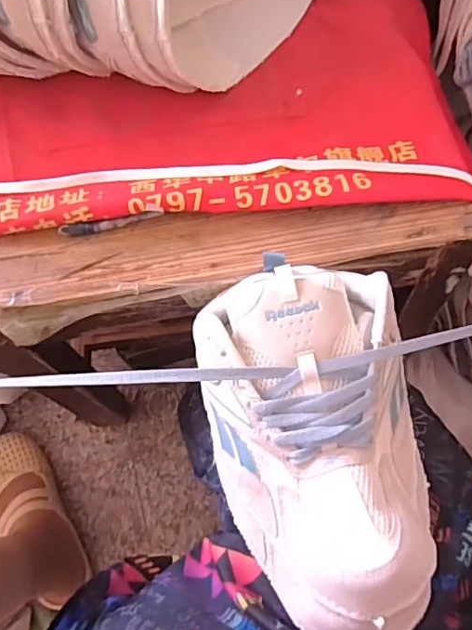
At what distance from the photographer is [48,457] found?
2.700ft

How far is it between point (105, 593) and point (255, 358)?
0.305m

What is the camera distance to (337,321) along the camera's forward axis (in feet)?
1.113

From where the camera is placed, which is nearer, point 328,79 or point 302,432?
point 302,432

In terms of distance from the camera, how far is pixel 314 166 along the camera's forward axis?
0.413 metres

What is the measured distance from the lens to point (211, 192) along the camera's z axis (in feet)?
1.320

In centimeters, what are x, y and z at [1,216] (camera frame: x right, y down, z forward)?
(-18.1, -7.7, 41.4)

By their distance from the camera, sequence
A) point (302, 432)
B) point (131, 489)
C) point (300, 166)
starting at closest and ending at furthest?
point (302, 432) < point (300, 166) < point (131, 489)

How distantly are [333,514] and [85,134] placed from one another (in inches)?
14.17

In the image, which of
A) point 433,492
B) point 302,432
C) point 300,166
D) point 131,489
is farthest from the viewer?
point 131,489

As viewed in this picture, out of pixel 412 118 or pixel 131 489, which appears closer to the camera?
pixel 412 118

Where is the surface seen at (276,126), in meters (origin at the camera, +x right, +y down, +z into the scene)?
(0.034, -0.158, 0.436)

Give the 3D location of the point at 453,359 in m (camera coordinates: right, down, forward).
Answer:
(0.323, 0.064, 0.776)

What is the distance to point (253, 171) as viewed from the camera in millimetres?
419

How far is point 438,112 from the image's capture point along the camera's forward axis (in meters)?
0.438

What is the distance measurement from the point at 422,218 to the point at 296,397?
0.586 ft

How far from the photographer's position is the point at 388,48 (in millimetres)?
459

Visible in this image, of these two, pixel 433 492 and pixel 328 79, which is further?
pixel 328 79

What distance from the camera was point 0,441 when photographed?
2.707 ft

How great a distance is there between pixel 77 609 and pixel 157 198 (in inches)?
14.09

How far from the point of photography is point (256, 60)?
466mm

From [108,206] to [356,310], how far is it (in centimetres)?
20.5

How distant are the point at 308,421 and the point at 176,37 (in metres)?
0.343
